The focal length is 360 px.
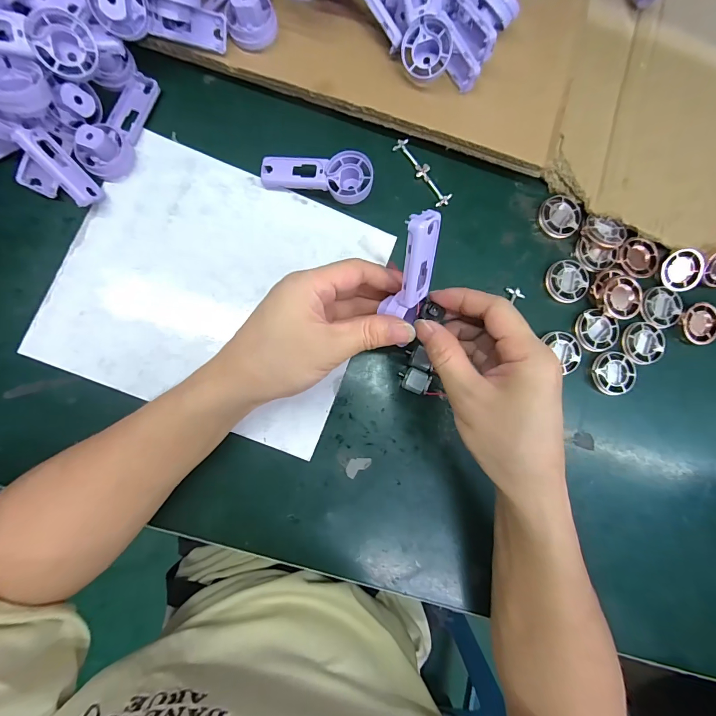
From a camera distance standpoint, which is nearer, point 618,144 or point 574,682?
point 574,682

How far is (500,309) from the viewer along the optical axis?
21.8cm

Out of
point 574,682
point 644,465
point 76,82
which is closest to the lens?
point 574,682

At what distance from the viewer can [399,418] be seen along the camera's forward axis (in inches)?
12.42

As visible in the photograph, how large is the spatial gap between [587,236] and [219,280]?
335mm

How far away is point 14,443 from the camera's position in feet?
0.917

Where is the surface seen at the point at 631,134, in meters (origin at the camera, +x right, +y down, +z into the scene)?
(0.265, -0.216, 0.344)

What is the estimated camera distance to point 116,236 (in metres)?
0.296

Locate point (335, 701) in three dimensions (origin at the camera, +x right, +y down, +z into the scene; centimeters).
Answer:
(-1.7, 25.6, 26.9)

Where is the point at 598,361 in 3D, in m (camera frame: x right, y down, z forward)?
(0.223, 0.003, 0.331)

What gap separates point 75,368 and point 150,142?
20.1 cm

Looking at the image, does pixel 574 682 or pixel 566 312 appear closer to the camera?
pixel 574 682

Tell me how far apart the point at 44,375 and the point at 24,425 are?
4.1 centimetres

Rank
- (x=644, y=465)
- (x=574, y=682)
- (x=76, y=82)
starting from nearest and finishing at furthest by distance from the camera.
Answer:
(x=574, y=682), (x=76, y=82), (x=644, y=465)

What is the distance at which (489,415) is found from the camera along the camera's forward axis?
0.205 metres

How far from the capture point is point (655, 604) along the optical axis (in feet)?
1.104

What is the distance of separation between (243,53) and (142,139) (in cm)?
11.2

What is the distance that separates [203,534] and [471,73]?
16.94 inches

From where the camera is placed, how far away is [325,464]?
0.303 meters

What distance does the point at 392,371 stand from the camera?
31.6cm

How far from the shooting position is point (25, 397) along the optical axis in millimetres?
281

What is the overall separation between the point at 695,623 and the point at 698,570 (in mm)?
47

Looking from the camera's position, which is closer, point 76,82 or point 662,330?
point 76,82
